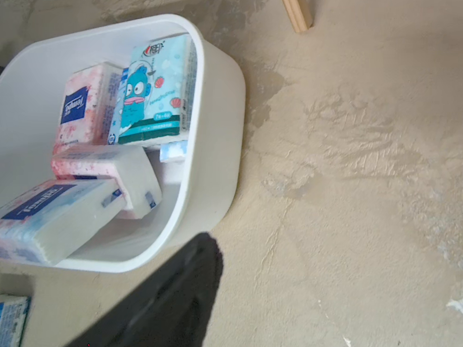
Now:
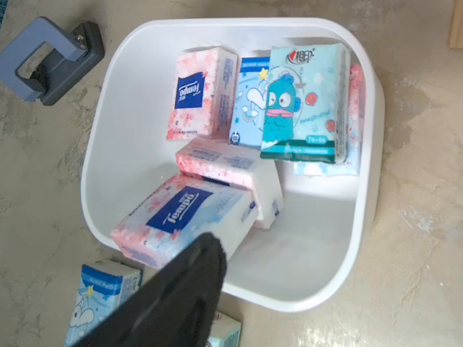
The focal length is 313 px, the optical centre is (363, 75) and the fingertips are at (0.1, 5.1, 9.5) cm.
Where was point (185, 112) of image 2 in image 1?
[68, 125]
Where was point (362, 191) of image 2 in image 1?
[191, 147]
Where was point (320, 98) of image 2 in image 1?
[166, 80]
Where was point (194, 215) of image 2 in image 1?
[50, 203]
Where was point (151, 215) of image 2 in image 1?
[9, 211]
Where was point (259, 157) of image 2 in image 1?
[121, 145]
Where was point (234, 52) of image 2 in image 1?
[120, 67]
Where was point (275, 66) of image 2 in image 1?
[133, 62]
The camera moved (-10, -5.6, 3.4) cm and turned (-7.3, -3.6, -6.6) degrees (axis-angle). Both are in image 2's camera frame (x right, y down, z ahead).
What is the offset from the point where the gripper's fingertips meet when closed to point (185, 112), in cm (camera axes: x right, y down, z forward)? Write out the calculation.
In image 1: (68, 125)
Lens distortion: small
Without the rotation = (68, 125) rotated by (7.3, 3.6, 6.6) degrees = (103, 52)
Parallax in x = 103 - 185 = -82 px
Pixels from centre = 103 - 363 = -260 px
Depth = (focal length × move right - pixels from centre × move ahead) / parallax = (313 × (-10) - (-260) × 3.4) / (-82) = (-3130 - (-884)) / (-82) = -2246 / (-82) = 27.4 cm
Right of the camera ≈ -15.7 cm
Down from the camera ≈ 3.0 cm
From the fingertips = (right, down, depth) - fingertips = (-15.7, 3.0, 27.4) - (0.1, 5.1, 9.5) = (-15.8, -2.1, 17.9) cm
Would the fingertips close on that exact spot? no
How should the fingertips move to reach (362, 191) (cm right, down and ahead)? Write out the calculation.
In image 1: (191, 147)
Lens distortion: small
Without the rotation = (191, 147) rotated by (7.3, 3.6, 6.6) degrees = (214, 86)
Parallax in x = 214 - 362 = -148 px
Pixels from centre = 214 - 363 = -149 px
Depth = (focal length × move right - pixels from centre × move ahead) / parallax = (313 × (-10) - (-149) × 3.4) / (-148) = (-3130 - (-506.6)) / (-148) = -2623.4 / (-148) = 17.7 cm
Right of the camera ≈ -0.1 cm
Down from the camera ≈ 6.1 cm
From the fingertips = (right, down, depth) - fingertips = (-0.1, 6.1, 17.7) - (0.1, 5.1, 9.5) = (-0.2, 1.0, 8.2) cm
Would the fingertips close on that exact spot? no
